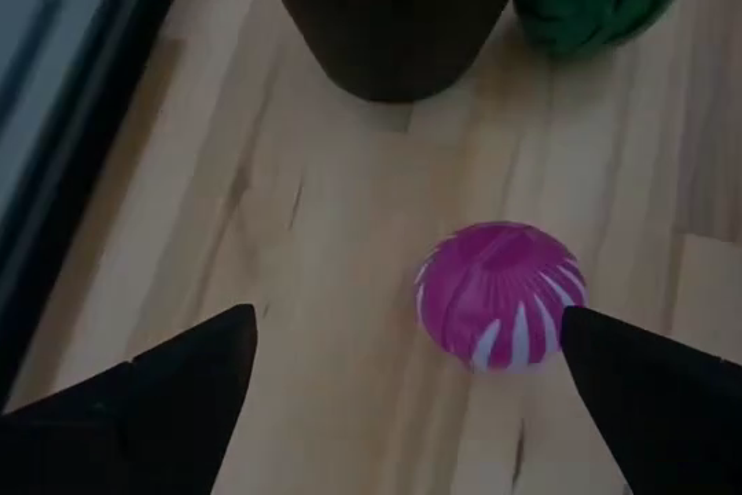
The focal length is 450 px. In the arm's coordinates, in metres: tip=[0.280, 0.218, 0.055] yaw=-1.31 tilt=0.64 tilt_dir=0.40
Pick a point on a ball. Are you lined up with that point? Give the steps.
Ball: pixel (500, 294)
Spot straight below the gripper: (417, 349)
Gap right in the picture ≈ 0.026 m
Gap up in the picture ≈ 0.013 m
Picture right, in the arm's axes = (cos(yaw), sin(yaw)) = (cos(-1.31), sin(-1.31)) = (0.258, -0.966)
Picture up, in the arm's axes = (-sin(yaw), cos(yaw)) = (0.966, 0.258)
Move = gap right × picture right + gap up × picture up = 0.026 × (0.258, -0.966) + 0.013 × (0.966, 0.258) = (0.019, -0.022) m
Target = tip + move = (0.280, 0.218) + (0.019, -0.022) = (0.299, 0.196) m
Distance to move = √(0.019² + (-0.022)²) = 0.029 m
Lined up (within 0.02 m)? 0.029 ≥ 0.02, so no
